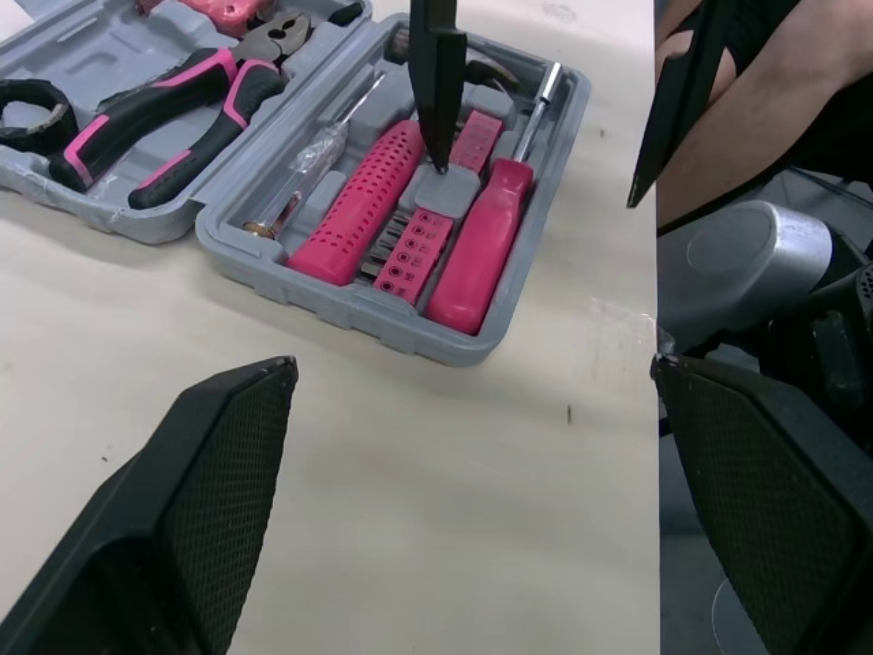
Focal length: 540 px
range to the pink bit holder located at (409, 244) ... 19 cm
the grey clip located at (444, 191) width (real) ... 2 cm
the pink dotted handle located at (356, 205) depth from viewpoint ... 20 cm
